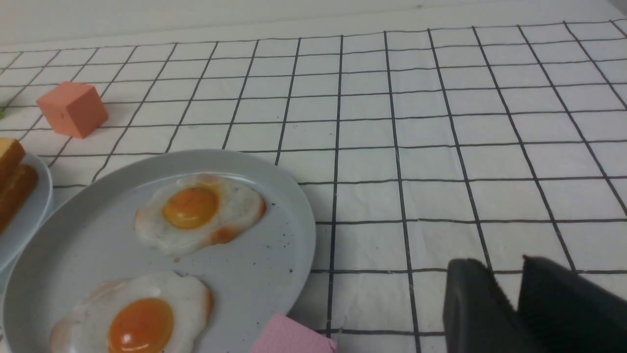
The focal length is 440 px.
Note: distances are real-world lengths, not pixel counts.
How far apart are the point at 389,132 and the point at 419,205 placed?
0.086 meters

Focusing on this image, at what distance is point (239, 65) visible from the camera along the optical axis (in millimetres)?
472

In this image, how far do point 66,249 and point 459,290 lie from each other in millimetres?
287

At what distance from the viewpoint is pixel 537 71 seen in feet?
1.366

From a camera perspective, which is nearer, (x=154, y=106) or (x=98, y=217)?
(x=98, y=217)

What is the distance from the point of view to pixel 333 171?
0.339 metres

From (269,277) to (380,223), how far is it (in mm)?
82

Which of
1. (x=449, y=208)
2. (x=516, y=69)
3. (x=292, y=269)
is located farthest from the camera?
(x=516, y=69)

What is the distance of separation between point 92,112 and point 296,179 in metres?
0.206

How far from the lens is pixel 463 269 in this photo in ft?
0.331

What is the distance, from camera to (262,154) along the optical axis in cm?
36.2

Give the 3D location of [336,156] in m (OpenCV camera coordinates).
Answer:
(0.010, -0.023, 0.352)

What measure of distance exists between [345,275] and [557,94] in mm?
260

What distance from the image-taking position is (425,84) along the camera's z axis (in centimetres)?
41.8

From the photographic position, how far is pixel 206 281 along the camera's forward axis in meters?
0.273

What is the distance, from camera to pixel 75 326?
25.2cm

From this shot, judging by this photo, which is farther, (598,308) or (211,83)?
(211,83)

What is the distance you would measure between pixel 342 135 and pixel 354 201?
77 mm

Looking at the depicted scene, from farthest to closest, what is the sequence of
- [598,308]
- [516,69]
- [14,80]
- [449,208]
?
1. [14,80]
2. [516,69]
3. [449,208]
4. [598,308]

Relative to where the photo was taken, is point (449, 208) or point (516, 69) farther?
point (516, 69)

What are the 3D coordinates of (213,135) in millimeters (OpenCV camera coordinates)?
(-95, -43, 387)

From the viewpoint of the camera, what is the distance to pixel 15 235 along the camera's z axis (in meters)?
0.317

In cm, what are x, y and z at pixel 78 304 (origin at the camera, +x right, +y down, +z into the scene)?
(-14.6, 7.2, 26.8)
